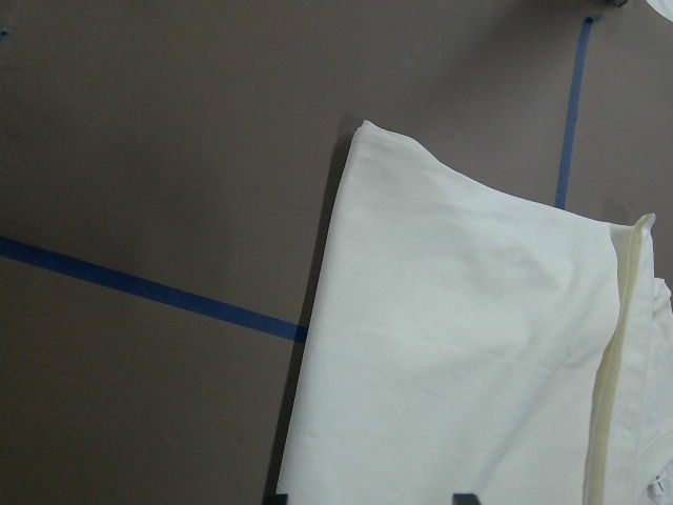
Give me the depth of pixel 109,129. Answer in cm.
About 28.2 centimeters
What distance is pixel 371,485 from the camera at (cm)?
About 29.6 centimeters
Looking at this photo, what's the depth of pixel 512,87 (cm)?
About 39.6 centimeters
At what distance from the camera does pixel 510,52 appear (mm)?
About 403 millimeters
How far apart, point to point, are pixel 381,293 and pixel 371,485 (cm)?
About 11.8 centimeters
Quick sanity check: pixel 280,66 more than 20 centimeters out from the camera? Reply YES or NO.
YES
